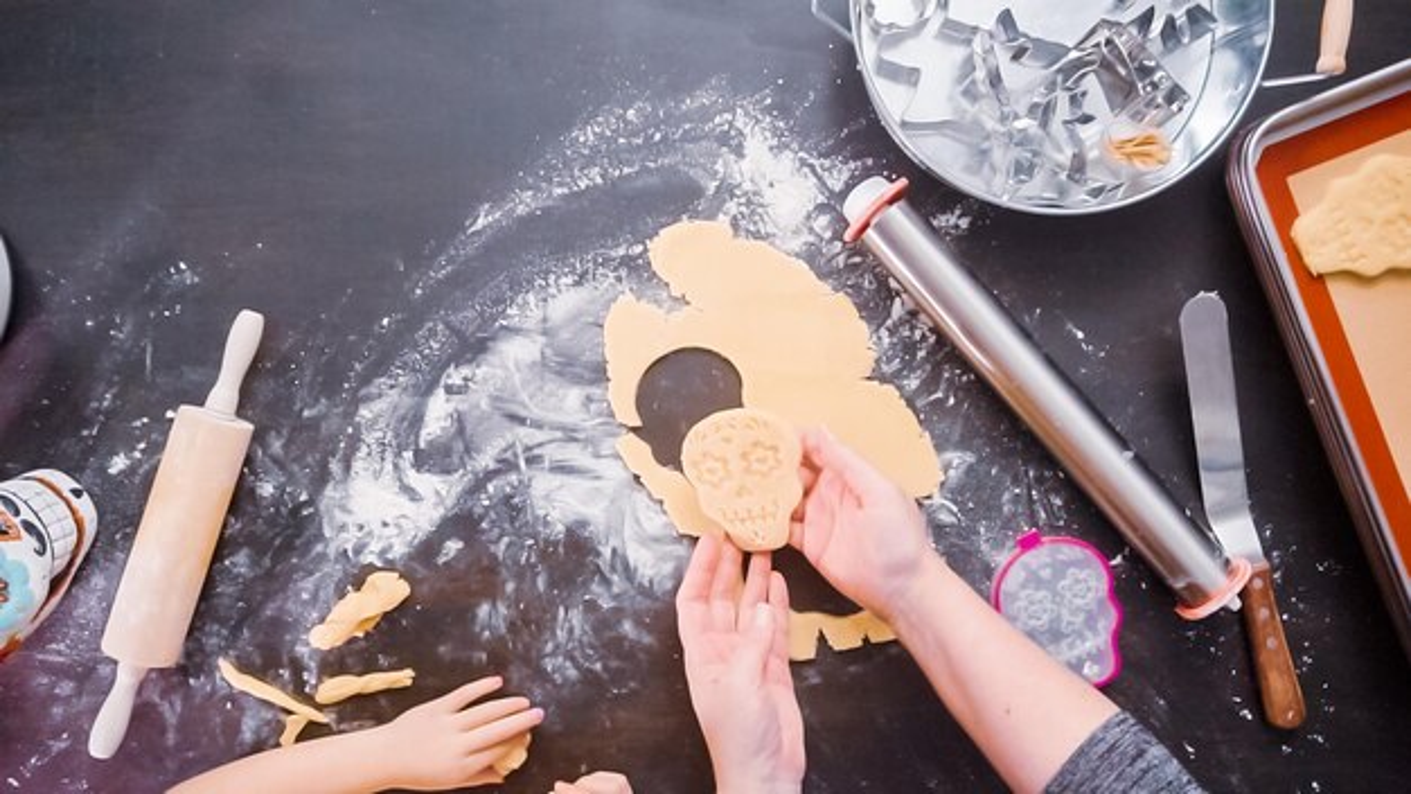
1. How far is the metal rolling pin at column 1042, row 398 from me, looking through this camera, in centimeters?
around 104.3 centimeters
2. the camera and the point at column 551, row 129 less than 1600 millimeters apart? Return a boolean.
true
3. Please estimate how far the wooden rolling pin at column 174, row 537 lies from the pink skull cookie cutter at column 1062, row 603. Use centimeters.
around 61.2 centimeters
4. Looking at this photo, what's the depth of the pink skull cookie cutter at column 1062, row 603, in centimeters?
around 108.2 centimeters
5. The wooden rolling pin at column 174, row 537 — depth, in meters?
around 1.039 meters
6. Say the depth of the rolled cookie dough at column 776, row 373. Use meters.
around 1.088 meters
